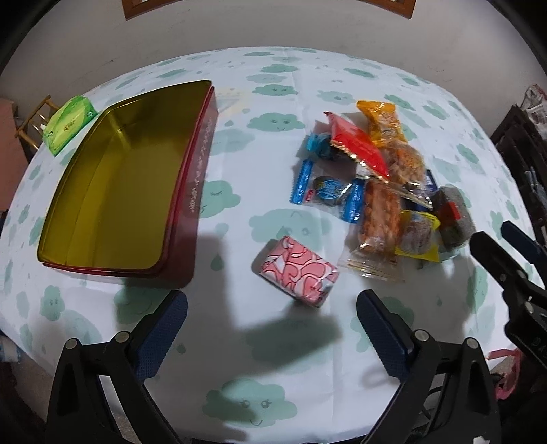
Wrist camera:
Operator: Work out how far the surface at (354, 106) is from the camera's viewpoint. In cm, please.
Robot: 26.4 centimeters.
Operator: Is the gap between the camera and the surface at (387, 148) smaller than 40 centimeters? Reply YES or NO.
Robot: YES.
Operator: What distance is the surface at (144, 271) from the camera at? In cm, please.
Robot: 10.9 centimeters.
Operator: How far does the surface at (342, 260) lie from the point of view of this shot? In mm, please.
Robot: 166 millimeters.
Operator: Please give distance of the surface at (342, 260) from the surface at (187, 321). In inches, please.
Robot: 5.3 inches.
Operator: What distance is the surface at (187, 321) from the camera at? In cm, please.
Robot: 14.4 centimeters.
